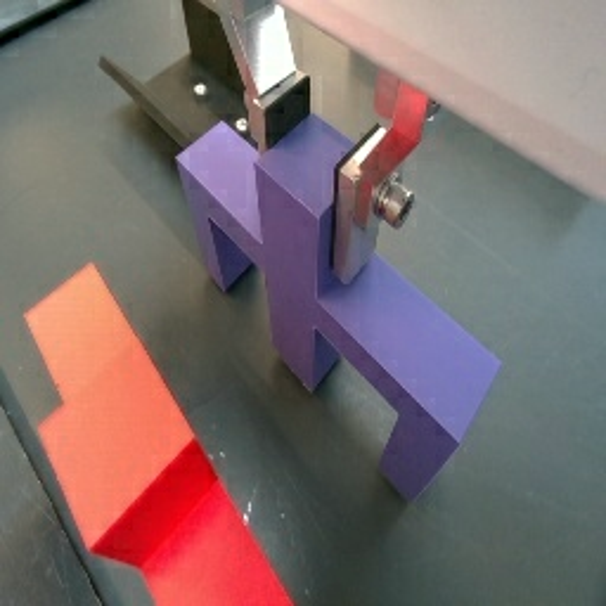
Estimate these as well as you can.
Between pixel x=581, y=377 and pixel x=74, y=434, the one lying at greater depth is pixel x=581, y=377.
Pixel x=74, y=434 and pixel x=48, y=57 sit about 35.9 cm from each other.
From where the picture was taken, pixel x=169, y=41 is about 35.1 cm away.
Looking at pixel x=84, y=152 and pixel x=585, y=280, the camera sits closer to pixel x=585, y=280.
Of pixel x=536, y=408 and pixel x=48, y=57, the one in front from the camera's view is pixel x=536, y=408.
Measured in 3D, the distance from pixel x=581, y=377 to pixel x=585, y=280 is 5.7 cm.
